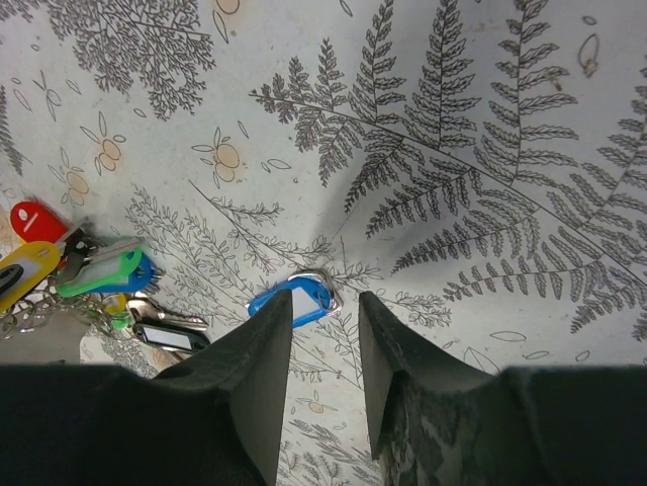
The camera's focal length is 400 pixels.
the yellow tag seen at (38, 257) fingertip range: 143 mm.
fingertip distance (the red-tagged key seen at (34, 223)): 173 mm.
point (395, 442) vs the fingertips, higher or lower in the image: Lower.
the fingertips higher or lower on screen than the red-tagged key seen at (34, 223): Lower.
